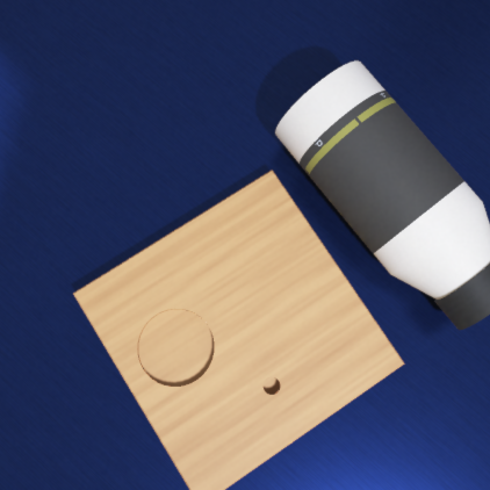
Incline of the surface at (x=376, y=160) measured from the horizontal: 15 degrees
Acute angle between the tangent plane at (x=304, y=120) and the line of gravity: 46 degrees
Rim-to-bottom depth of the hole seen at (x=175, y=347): 0.3 cm
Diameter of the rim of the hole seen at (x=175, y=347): 2.9 cm
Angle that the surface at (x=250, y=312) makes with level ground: 0 degrees
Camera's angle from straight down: 10 degrees
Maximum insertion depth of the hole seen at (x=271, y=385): 0.5 cm
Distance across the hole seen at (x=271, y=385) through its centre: 0.6 cm
